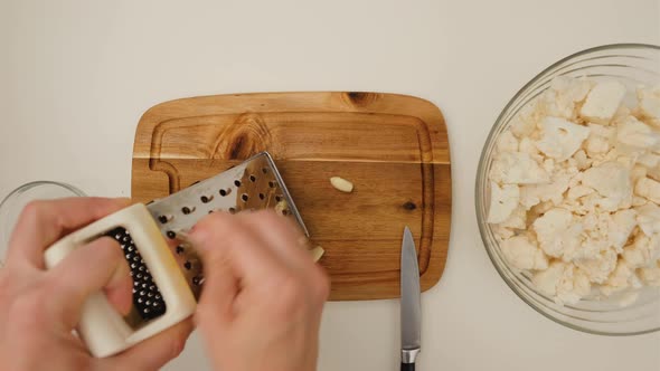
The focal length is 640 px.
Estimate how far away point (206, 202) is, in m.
0.605
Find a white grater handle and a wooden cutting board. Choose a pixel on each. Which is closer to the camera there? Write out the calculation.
White grater handle: pixel (157, 262), depth ≈ 51.3 cm
Wooden cutting board: pixel (307, 165), depth ≈ 69.6 cm
Depths: 51.3 < 69.6
Closer to the camera: white grater handle
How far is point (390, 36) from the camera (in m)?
0.732
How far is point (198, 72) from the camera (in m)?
0.736
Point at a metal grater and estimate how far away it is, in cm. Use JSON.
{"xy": [167, 250], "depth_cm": 52.1}
